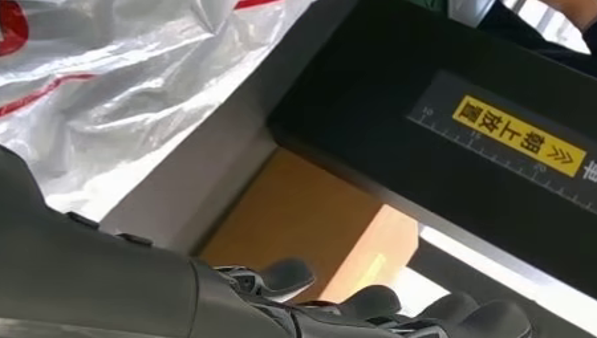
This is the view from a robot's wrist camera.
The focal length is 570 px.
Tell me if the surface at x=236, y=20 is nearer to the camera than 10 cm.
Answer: No
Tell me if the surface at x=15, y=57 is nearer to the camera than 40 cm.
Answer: Yes
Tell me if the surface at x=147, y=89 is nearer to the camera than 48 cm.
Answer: Yes
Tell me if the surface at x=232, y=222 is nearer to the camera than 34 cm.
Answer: No
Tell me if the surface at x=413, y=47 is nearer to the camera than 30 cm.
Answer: No
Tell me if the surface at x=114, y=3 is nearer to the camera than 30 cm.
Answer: Yes
